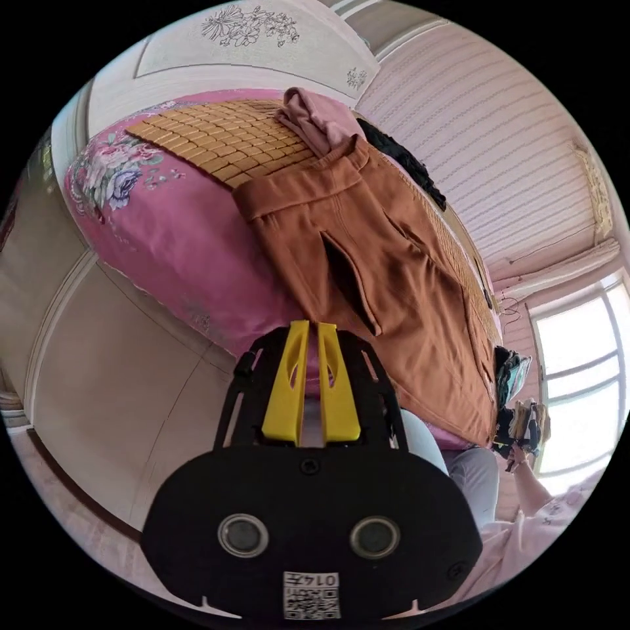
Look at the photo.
Q: Please report the distance between the lens and the point at (382, 297). Measure in centimeters.
A: 24.1
Q: Please report the distance between the lens and the point at (441, 336). Measure in centimeters.
A: 32.8
Q: Please report the distance between the lens and the point at (468, 417). Measure in centimeters.
A: 38.1
Q: Please report the distance between the lens and the point at (397, 317). Measure in centimeters.
A: 24.7
